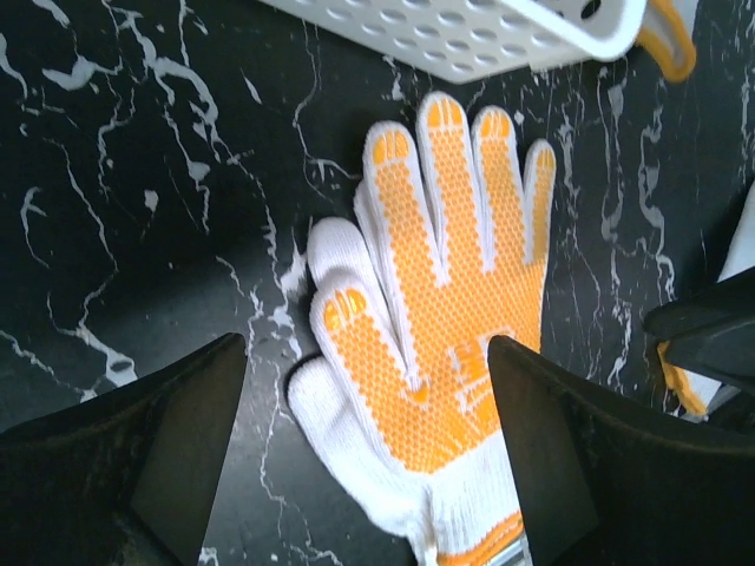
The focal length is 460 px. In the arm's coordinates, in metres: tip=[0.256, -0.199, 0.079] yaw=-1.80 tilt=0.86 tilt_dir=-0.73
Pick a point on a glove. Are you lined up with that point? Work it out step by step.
Glove: pixel (441, 274)
Spot straight below the gripper: (294, 309)
Gap right in the picture ≈ 0.069 m
Gap up in the picture ≈ 0.014 m
Picture right, in the arm's axes = (cos(yaw), sin(yaw)) = (cos(-1.80), sin(-1.80)) = (-0.227, -0.974)
Picture up, in the arm's axes = (-sin(yaw), cos(yaw)) = (0.974, -0.227)
Move = gap right × picture right + gap up × picture up = 0.069 × (-0.227, -0.974) + 0.014 × (0.974, -0.227) = (-0.002, -0.070) m
New position = tip + move = (0.256, -0.199) + (-0.002, -0.070) = (0.254, -0.269) m
Distance to move = √((-0.002)² + (-0.070)²) = 0.070 m
Lined up (within 0.02 m)? 0.070 ≥ 0.02, so no
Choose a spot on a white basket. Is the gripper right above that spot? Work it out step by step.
White basket: pixel (457, 40)
Spot straight below the gripper: (294, 309)
Gap right in the picture ≈ 0.050 m
Gap up in the picture ≈ 0.107 m
Picture right, in the arm's axes = (cos(yaw), sin(yaw)) = (cos(-1.80), sin(-1.80)) = (-0.227, -0.974)
Picture up, in the arm's axes = (-sin(yaw), cos(yaw)) = (0.974, -0.227)
Move = gap right × picture right + gap up × picture up = 0.050 × (-0.227, -0.974) + 0.107 × (0.974, -0.227) = (0.093, -0.073) m
New position = tip + move = (0.256, -0.199) + (0.093, -0.073) = (0.349, -0.272) m
Distance to move = √(0.093² + (-0.073)²) = 0.118 m
Lined up (within 0.02 m)? 0.118 ≥ 0.02, so no
